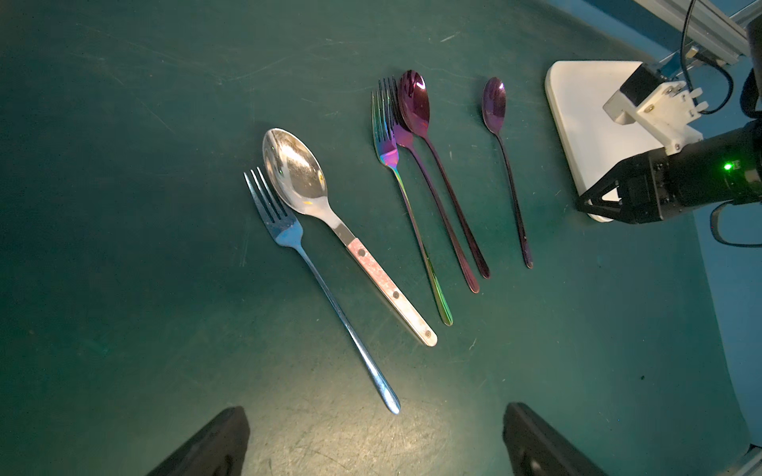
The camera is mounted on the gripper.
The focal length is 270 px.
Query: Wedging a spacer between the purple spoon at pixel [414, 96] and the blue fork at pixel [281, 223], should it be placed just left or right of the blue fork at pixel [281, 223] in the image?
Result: right
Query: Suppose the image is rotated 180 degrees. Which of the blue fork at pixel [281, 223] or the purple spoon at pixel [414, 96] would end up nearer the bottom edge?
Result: the purple spoon
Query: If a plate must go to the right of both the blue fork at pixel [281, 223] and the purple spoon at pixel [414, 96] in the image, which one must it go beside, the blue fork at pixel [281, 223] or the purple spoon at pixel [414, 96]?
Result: the purple spoon
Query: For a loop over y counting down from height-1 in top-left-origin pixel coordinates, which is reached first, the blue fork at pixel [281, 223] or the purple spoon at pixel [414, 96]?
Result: the blue fork
